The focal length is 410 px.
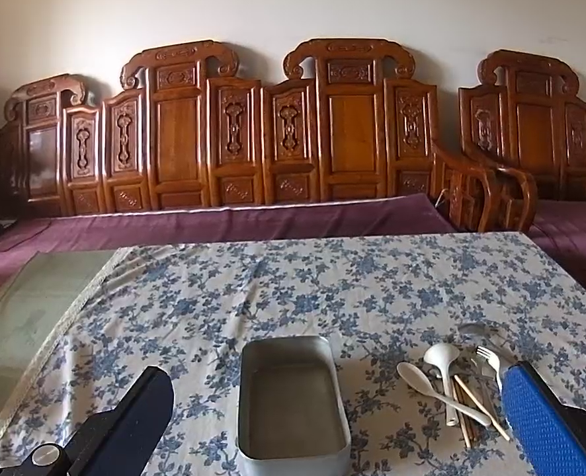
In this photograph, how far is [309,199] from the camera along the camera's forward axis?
159.3 centimetres

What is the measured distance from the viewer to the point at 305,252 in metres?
0.916

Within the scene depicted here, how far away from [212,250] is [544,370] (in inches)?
29.08

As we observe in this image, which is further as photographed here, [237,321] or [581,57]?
[581,57]

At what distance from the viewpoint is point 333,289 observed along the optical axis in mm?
761

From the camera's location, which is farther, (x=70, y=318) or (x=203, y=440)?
(x=70, y=318)

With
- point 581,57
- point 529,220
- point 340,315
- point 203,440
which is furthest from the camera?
point 581,57

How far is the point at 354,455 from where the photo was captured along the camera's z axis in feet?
1.374

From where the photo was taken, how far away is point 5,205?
64.52 inches

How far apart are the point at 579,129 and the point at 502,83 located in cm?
43.7

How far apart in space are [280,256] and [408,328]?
0.364m

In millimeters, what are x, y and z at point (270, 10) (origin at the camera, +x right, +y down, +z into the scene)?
(-110, -914, 1453)

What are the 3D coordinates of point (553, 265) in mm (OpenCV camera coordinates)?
(591, 59, 788)

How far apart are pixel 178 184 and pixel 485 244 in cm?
118.7

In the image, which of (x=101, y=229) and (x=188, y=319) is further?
(x=101, y=229)

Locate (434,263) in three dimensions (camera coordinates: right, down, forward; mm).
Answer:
(303, 54, 837)

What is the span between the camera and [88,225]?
1.510m

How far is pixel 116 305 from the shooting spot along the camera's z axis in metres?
0.748

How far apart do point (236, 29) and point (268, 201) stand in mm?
723

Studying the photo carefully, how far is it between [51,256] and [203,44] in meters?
0.998

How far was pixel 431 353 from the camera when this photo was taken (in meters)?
0.547

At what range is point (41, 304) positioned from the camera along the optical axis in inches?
29.85

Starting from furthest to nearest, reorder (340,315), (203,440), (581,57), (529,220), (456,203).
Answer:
1. (581,57)
2. (456,203)
3. (529,220)
4. (340,315)
5. (203,440)
